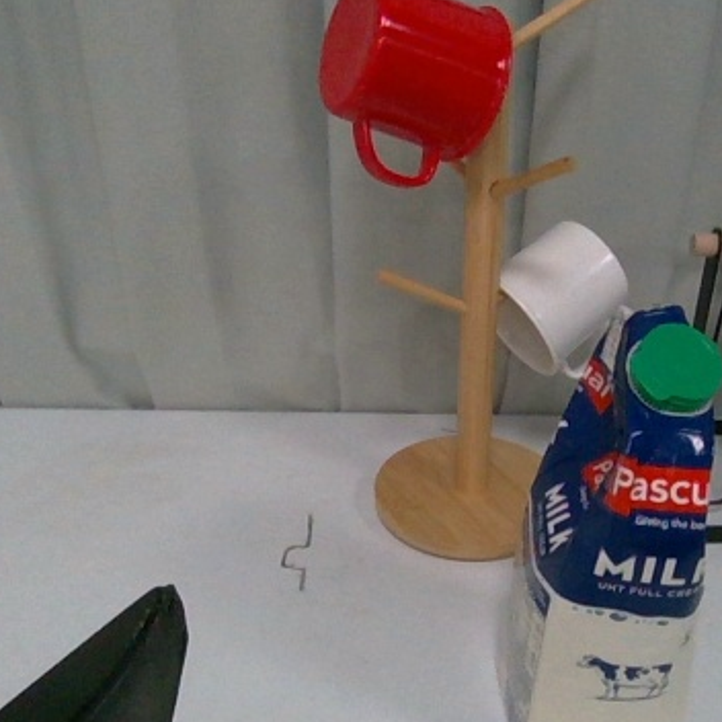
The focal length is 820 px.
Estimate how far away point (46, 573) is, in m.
0.480
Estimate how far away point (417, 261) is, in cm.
54.3
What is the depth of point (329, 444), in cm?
60.1
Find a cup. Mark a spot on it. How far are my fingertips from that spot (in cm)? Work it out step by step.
Where the fingertips would meet: pixel (502, 595), depth ≈ 10.2 cm
Cup: pixel (415, 60), depth ≈ 35.6 cm
Forward = object depth - fingertip depth = 35.6 - 10.2 = 25.4 cm
Right of the fingertips ≈ -1.6 cm
Down from the fingertips ≈ -17.9 cm
Straight-line distance = √(forward² + right² + down²) = √(25.4² + (-1.6)² + (-17.9)²) = 31.1 cm
